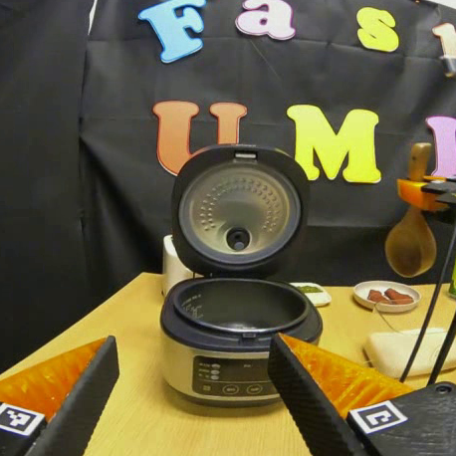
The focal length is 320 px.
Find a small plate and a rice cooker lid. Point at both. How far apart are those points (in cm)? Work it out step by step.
Small plate: at (365, 287), depth ≈ 81.8 cm
Rice cooker lid: at (241, 179), depth ≈ 47.6 cm
Offset across the image ≈ 52.9 cm
Depth offset = 81.8 − 47.6 = 34.2 cm
Straight-line distance = √(offset across the image² + depth offset²) = √(52.9² + 34.2²) = 63.0 cm
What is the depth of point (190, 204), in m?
0.495
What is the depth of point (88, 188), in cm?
104.3
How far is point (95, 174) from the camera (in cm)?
104.7
